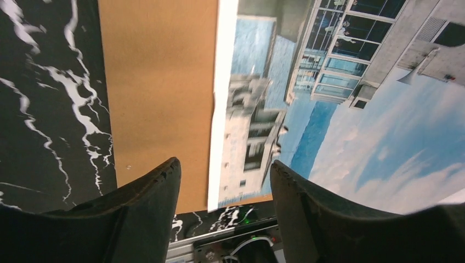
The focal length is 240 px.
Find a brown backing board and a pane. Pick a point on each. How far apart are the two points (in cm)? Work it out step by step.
Brown backing board: pixel (159, 33), depth ≈ 17.3 cm
Pane: pixel (341, 66), depth ≈ 24.4 cm
Offset across the image ≈ 16.8 cm
Depth offset = 24.4 - 17.3 = 7.1 cm
Distance = √(offset across the image² + depth offset²) = √(16.8² + 7.1²) = 18.2 cm
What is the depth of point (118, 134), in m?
0.212
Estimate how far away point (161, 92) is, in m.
0.201
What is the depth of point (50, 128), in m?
0.193
